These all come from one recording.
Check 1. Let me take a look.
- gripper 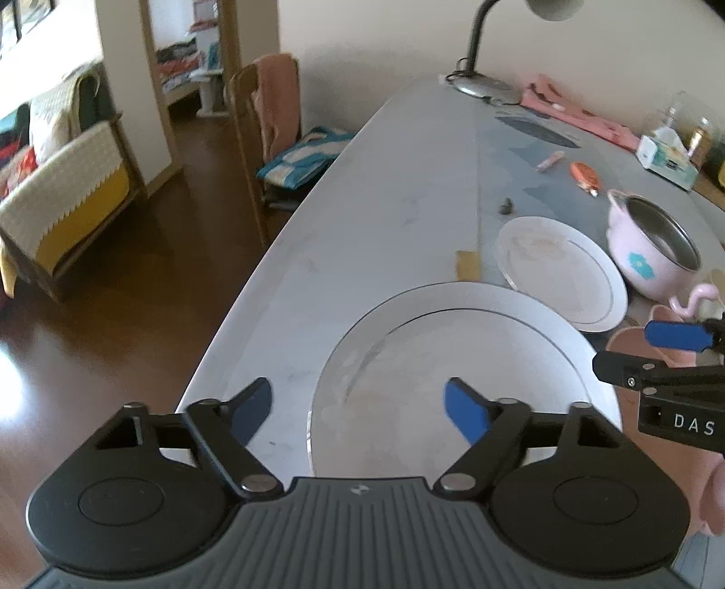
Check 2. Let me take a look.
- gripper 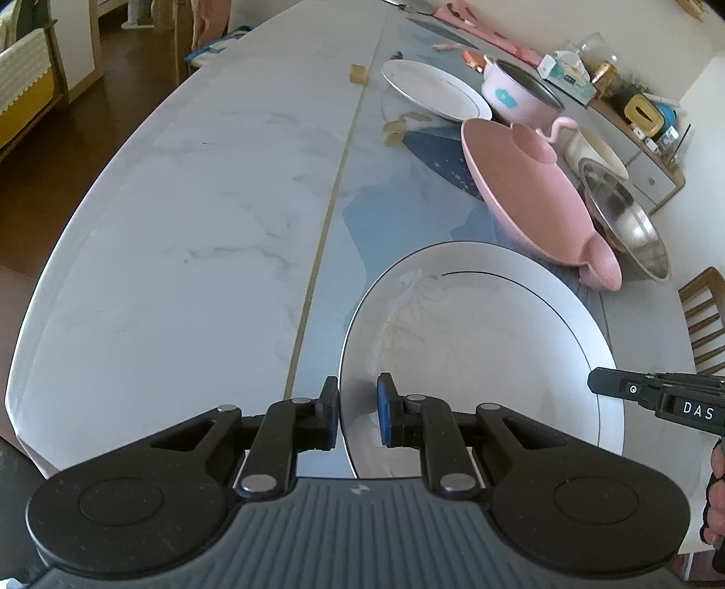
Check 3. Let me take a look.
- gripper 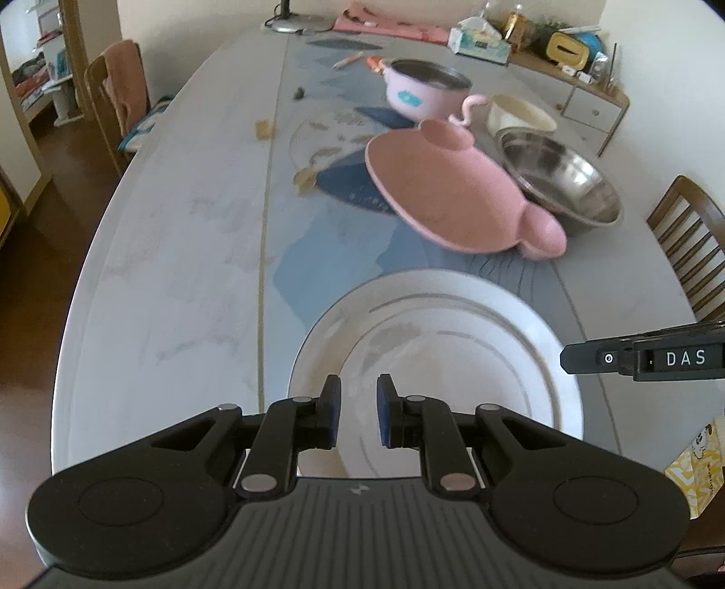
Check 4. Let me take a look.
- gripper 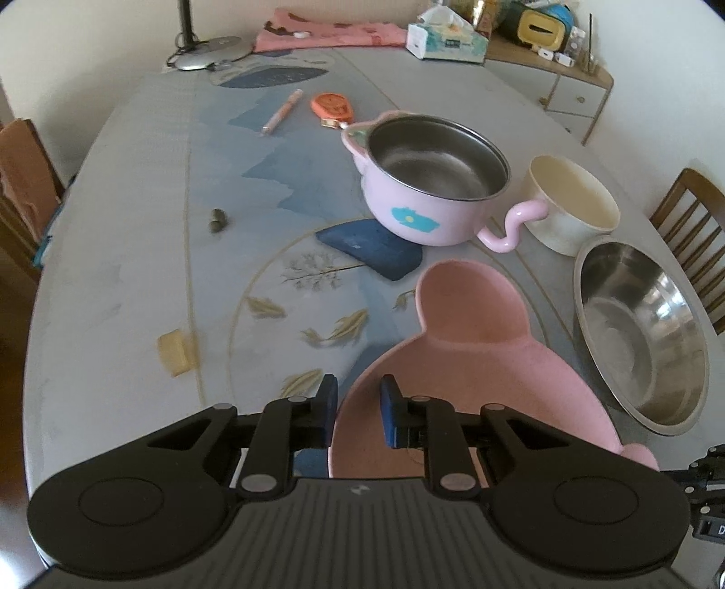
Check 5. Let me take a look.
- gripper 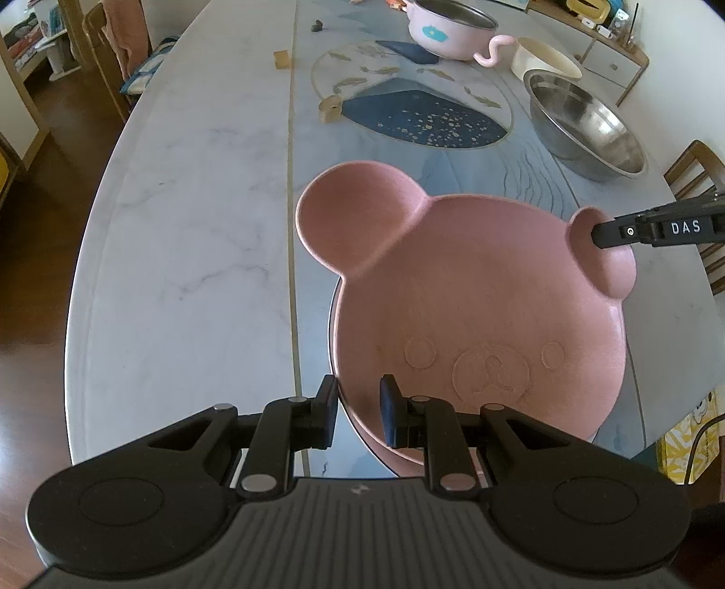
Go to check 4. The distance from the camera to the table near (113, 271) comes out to 25.9 centimetres.
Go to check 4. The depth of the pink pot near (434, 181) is 30.1 centimetres.
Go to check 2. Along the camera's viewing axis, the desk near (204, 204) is 21.5 centimetres out.
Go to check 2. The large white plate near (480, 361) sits 19.2 centimetres from the camera.
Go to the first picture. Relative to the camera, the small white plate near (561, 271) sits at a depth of 31.0 centimetres.
